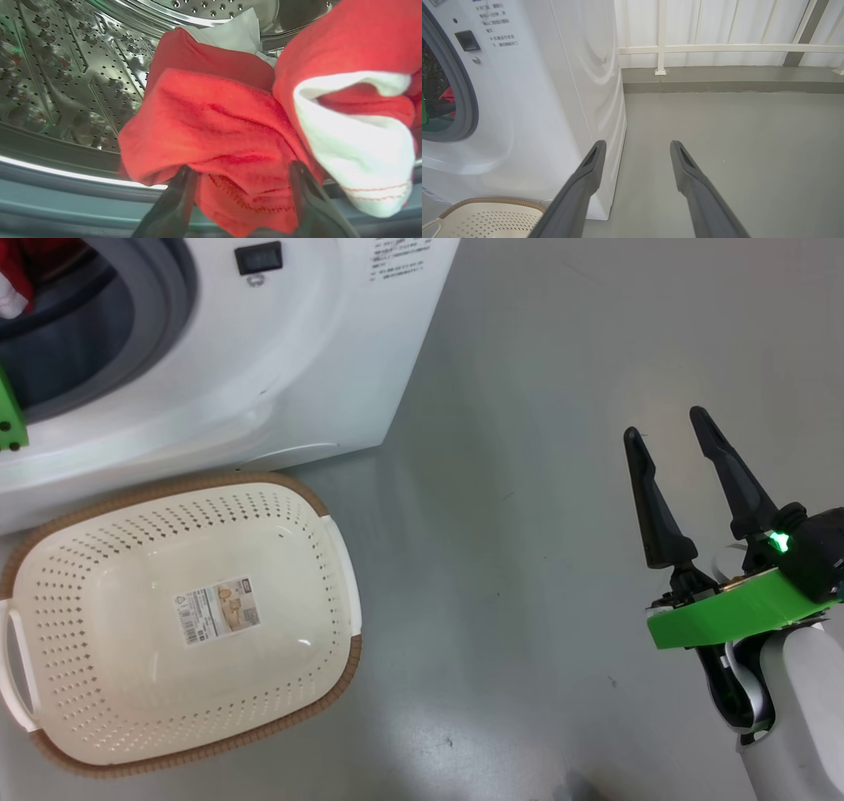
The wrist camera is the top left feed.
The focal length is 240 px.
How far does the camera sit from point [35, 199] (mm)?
129 mm
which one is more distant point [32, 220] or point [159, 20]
Point [159, 20]
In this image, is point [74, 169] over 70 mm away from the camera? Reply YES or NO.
YES
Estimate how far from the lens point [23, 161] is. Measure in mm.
136 mm
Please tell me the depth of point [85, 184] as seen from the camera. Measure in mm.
135 mm
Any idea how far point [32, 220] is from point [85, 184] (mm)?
29 mm
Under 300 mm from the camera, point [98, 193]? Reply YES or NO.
YES
